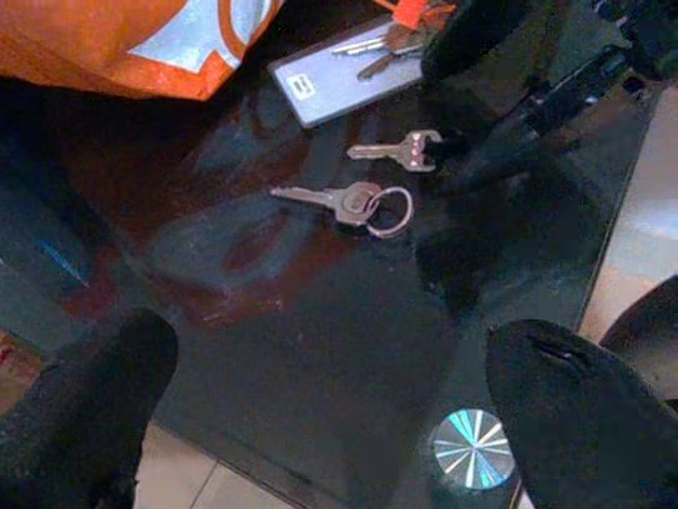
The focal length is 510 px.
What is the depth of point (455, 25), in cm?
21.4
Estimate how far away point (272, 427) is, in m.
0.204
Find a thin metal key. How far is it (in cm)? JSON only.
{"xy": [408, 152], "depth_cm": 24.3}
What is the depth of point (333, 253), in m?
0.232
